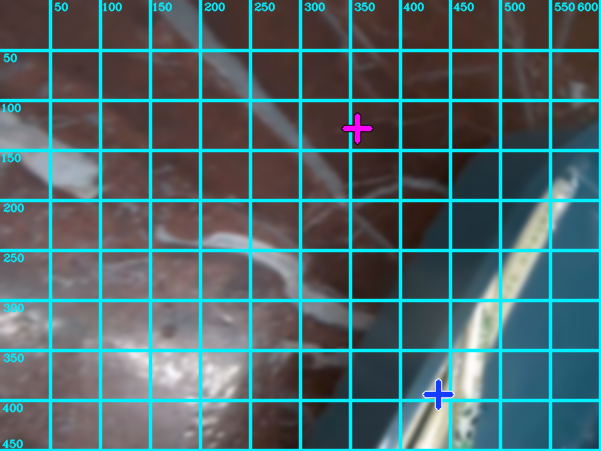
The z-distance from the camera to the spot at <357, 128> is 0.166 m.
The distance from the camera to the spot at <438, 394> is 0.186 m.
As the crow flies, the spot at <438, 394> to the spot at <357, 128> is 0.103 m.
